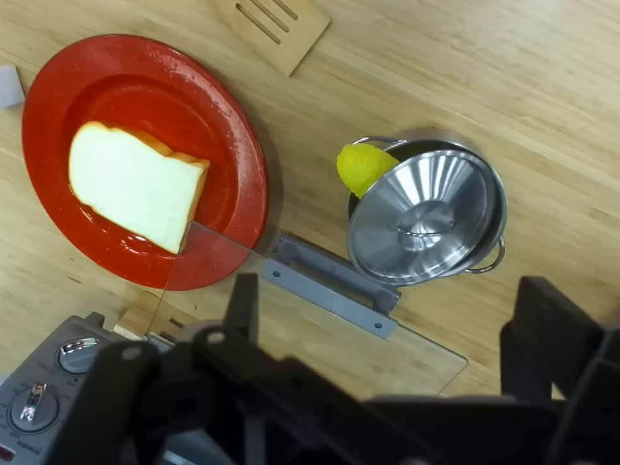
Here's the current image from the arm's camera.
1. depth check: pixel (28, 81) beyond pixel (440, 245)? Reply YES or NO.
YES.
2. camera to pixel (466, 188) distance pls
[centimeters]
35.2
3. For this image, determine the depth of pixel (499, 153). [centimeters]
40.2
4. Please report the distance between the lens and pixel (427, 220). [centimeters]
35.7
